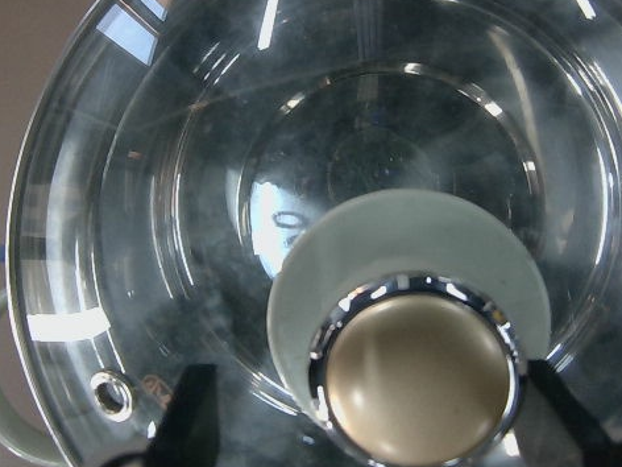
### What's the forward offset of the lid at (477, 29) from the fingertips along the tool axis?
roughly 9.0cm

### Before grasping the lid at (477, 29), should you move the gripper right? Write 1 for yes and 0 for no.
1

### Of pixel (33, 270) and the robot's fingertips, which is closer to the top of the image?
pixel (33, 270)

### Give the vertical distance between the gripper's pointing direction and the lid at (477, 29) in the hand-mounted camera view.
up: 10.3cm

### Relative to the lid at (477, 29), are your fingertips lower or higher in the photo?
lower

